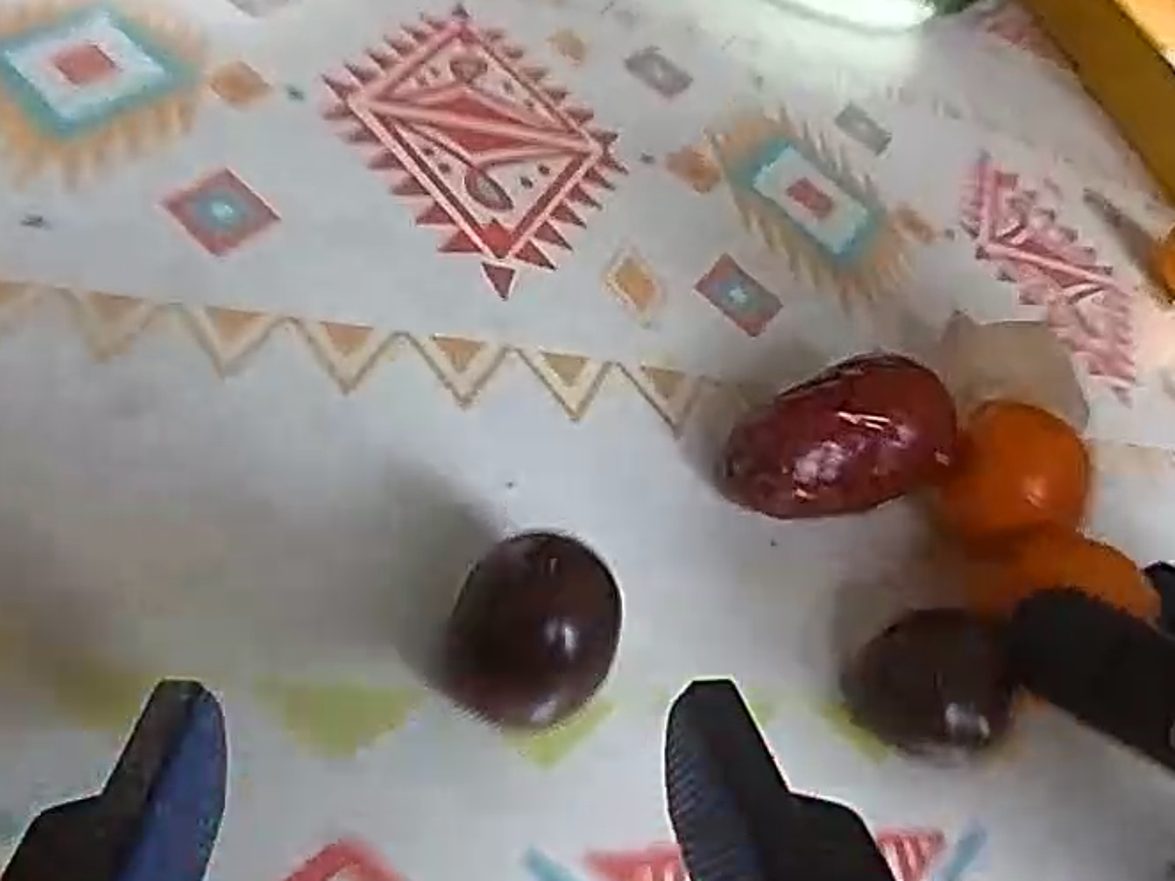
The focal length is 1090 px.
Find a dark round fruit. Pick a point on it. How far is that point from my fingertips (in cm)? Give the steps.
Where the fingertips would meet: pixel (446, 706), depth ≈ 13.1 cm
Dark round fruit: pixel (534, 630), depth ≈ 14.3 cm
Ahead = object depth - fingertip depth = 14.3 - 13.1 = 1.2 cm
Right of the fingertips ≈ 1.2 cm
Down from the fingertips ≈ -0.7 cm
Straight-line distance = √(ahead² + right² + down²) = √(1.2² + 1.2² + (-0.7)²) = 1.8 cm
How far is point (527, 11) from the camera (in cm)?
29.4
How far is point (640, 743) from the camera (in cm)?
16.0
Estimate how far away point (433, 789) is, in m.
0.147
